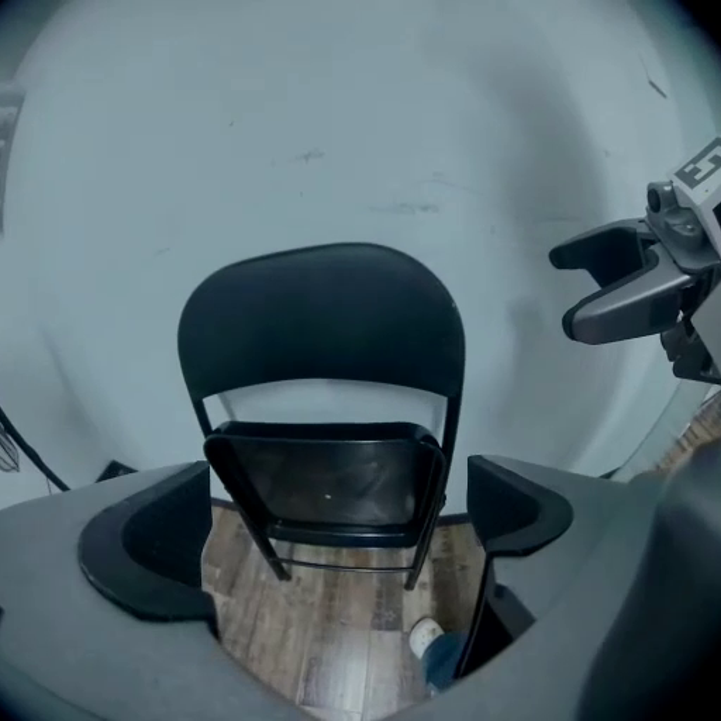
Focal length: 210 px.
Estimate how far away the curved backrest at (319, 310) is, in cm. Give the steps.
Physical size ≈ 17.6 cm
Edge pixels: (319, 247), (321, 378)
Apparent size = √((321 − 319)² + (378 − 247)²) = 131 px
Depth = focal length × physical size ÷ apparent size = 210 × 17.6 ÷ 131 = 28.2 cm
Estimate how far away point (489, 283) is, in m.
0.261
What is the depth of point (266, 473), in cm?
38.2
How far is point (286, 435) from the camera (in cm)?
29.9
